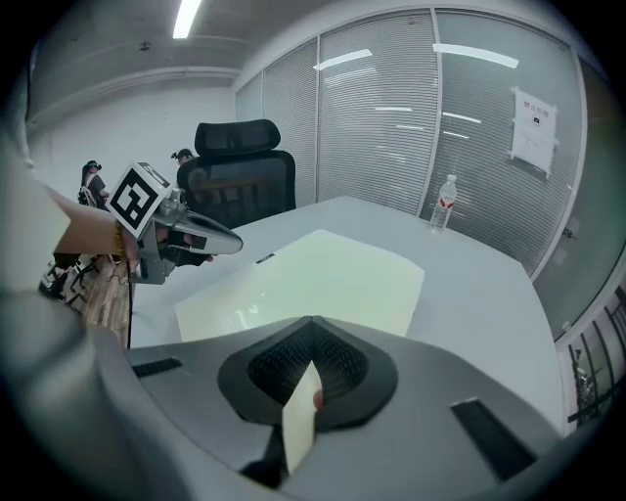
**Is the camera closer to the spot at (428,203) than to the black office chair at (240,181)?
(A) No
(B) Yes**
(A) No

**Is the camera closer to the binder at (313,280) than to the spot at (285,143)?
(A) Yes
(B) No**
(A) Yes

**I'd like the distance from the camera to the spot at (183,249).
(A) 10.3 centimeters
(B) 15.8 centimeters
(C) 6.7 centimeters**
(B) 15.8 centimeters

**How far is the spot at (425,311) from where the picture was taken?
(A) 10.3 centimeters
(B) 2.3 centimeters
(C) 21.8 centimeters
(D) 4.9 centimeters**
(C) 21.8 centimeters

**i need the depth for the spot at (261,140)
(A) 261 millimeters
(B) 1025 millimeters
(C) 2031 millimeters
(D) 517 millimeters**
(D) 517 millimeters

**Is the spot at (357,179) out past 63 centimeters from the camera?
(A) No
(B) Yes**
(B) Yes

